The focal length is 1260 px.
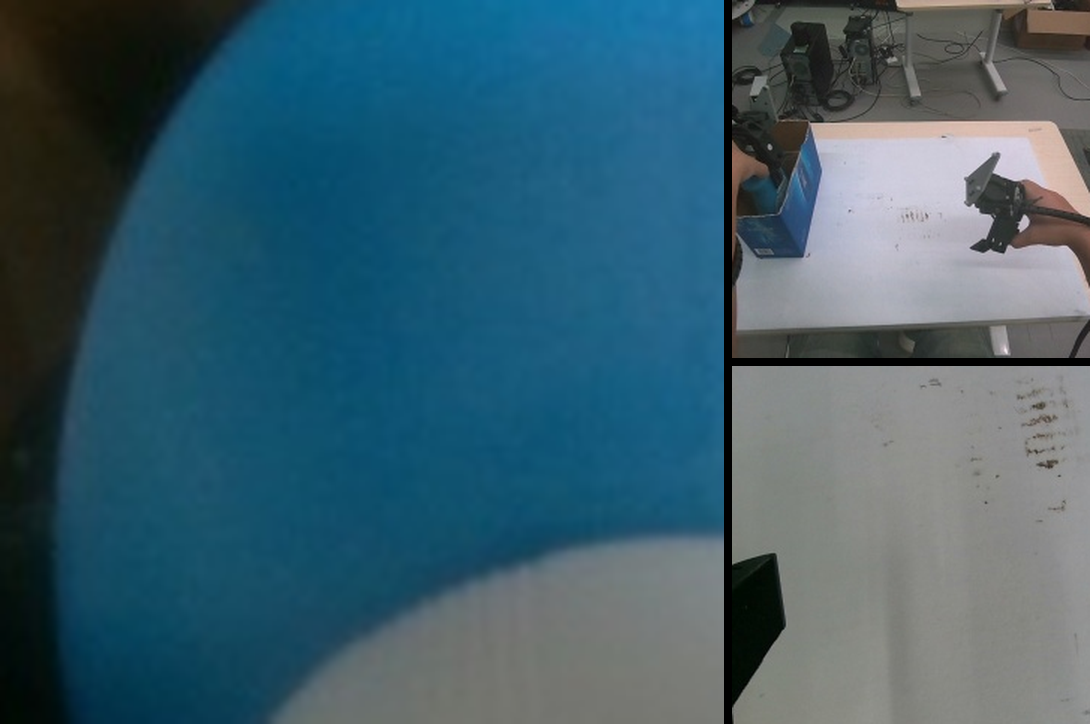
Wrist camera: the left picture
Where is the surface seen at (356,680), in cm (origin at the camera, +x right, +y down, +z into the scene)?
(0.0, 1.7, 6.8)

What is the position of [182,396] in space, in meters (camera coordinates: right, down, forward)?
(-0.012, 0.002, 0.083)

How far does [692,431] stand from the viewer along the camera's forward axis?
0.073 metres

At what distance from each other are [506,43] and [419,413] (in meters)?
0.024

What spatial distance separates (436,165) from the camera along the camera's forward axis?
77mm

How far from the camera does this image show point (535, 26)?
78mm

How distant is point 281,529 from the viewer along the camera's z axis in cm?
7.9

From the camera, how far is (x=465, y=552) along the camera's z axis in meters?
0.075

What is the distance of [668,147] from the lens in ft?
0.247

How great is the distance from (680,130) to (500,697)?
0.117 feet

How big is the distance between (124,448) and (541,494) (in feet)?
0.094

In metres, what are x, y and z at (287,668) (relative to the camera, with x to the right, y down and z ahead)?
(-0.005, 0.019, 0.078)

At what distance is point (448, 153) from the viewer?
77 mm

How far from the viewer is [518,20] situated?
0.079 meters

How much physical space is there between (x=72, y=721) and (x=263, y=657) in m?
0.019

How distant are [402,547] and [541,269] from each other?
1.9 cm

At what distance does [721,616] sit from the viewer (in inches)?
2.54

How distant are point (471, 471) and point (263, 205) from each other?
0.071 feet
